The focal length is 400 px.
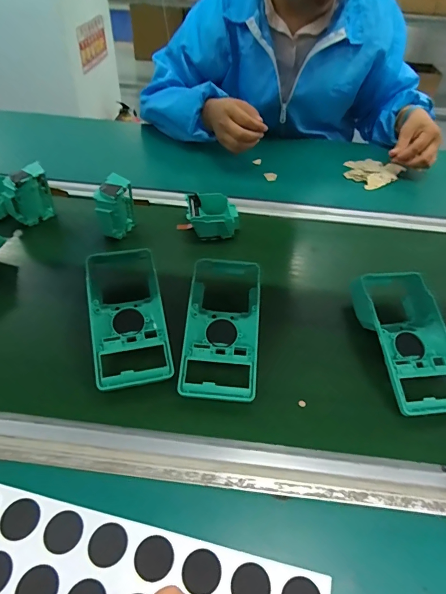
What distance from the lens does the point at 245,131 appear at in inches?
26.95

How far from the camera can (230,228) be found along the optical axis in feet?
1.98

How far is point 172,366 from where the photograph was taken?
1.389ft

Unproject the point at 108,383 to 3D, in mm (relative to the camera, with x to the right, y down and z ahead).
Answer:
(-118, 90, 411)

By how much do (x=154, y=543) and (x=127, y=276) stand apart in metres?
0.32

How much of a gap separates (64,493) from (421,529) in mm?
299

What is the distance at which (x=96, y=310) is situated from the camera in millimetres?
454

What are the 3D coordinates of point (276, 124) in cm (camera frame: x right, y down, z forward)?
(11.3, -36.4, 83.8)

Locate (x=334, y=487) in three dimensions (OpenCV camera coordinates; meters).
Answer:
(0.098, 0.168, 0.351)

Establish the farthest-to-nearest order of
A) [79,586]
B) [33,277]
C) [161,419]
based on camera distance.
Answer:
[33,277]
[161,419]
[79,586]

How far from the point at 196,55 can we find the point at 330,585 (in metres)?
0.89

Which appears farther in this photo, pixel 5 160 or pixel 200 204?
pixel 5 160

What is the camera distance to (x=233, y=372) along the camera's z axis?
42.3 centimetres

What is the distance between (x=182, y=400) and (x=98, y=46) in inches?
62.20

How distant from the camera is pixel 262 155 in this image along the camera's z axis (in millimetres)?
810

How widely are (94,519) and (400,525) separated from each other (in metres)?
0.25

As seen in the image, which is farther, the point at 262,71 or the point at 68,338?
the point at 262,71

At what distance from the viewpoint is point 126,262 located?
520 millimetres

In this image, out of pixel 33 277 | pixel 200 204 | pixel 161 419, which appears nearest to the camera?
pixel 161 419

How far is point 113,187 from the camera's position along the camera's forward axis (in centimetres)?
57.6

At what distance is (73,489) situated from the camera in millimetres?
334

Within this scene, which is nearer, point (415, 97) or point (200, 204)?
point (200, 204)

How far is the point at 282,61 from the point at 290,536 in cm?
82.2
